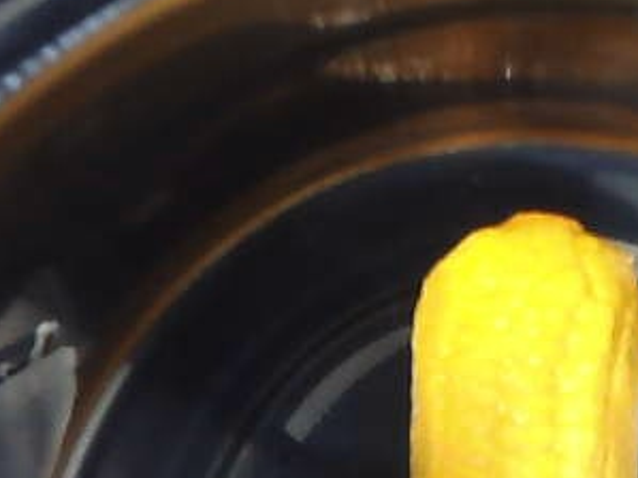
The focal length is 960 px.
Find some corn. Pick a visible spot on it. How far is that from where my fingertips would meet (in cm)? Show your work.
Where the fingertips would meet: at (408, 353), depth ≈ 13.4 cm
Corn: at (532, 353), depth ≈ 15.5 cm
Ahead = object depth - fingertip depth = 15.5 - 13.4 = 2.1 cm
Right of the fingertips ≈ 2.0 cm
Down from the fingertips ≈ 0.4 cm
Distance = √(ahead² + right² + down²) = √(2.1² + 2.0² + 0.4²) = 2.9 cm
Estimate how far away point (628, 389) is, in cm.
15.8
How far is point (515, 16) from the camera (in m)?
0.165
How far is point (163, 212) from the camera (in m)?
0.178
